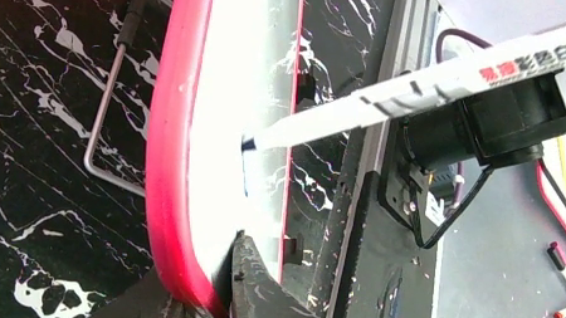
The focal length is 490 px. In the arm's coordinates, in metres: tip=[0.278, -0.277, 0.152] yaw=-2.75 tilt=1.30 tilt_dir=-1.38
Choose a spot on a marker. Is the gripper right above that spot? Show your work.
Marker: at (414, 87)
Going straight down, the gripper lands at: (42, 300)
Gap right in the picture ≈ 0.022 m
Gap up in the picture ≈ 0.035 m
Picture right, in the arm's axes = (cos(yaw), sin(yaw)) = (cos(-2.75), sin(-2.75)) = (-0.924, -0.382)
Picture up, in the arm's axes = (-sin(yaw), cos(yaw)) = (0.382, -0.924)
Move = gap right × picture right + gap up × picture up = 0.022 × (-0.924, -0.382) + 0.035 × (0.382, -0.924) = (-0.007, -0.041) m
New position = tip + move = (0.278, -0.277) + (-0.007, -0.041) = (0.271, -0.318) m
Length of the move = √((-0.007)² + (-0.041)²) = 0.042 m
Lined up (within 0.02 m)? 0.042 ≥ 0.02, so no
